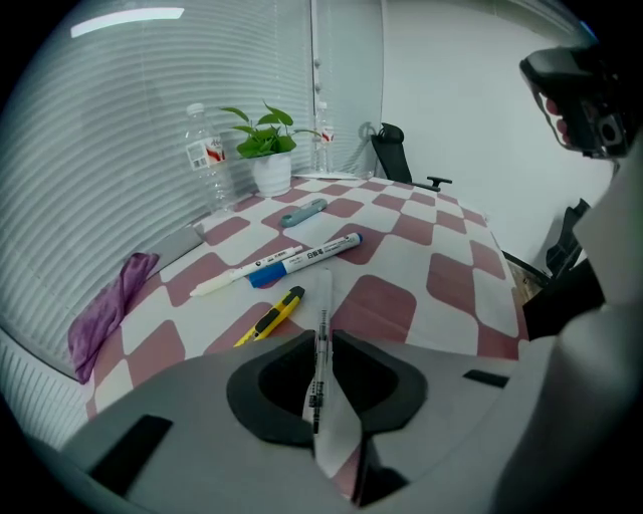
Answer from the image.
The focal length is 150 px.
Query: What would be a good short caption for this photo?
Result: A gripper's view of pens and a potted plant on a table by the blinds.
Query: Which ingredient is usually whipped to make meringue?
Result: Egg whites, usually with sugar
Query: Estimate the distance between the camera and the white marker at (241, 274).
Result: 0.16 m
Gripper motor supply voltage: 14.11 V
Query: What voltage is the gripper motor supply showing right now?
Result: The gripper motor supply is at 14.11 V.
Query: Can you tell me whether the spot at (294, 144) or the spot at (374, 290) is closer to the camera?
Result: the spot at (374, 290)
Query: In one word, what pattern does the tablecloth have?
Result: Checkered
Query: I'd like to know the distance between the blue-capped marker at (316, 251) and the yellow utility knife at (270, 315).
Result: 0.08 m
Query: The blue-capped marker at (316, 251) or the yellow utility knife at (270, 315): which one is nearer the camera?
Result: the yellow utility knife
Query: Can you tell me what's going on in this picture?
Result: A gripper is over a table with a checkered cloth that holds markers, a yellow and black cutter, a potted plant, plastic bottles and a purple cloth, with window blinds behind.
